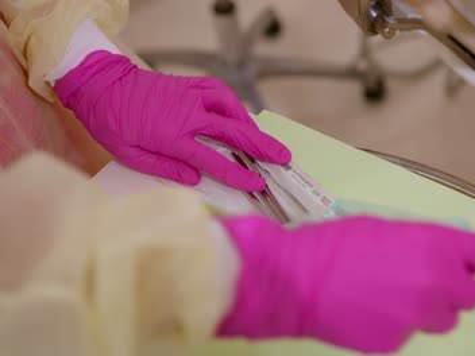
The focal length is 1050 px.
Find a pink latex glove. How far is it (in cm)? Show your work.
Position in the image: (166, 122)
Edges: (58, 81), (288, 162)
Apparent size = √((288 − 58)² + (162 − 81)²) = 244 px
Actual size ≈ 20.0 cm
Distance from the camera = focal length × actual size / apparent size = 1050 × 20.0 / 244 = 86.1 cm
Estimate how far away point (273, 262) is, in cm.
62.4
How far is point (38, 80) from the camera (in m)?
0.871
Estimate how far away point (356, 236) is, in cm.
63.8
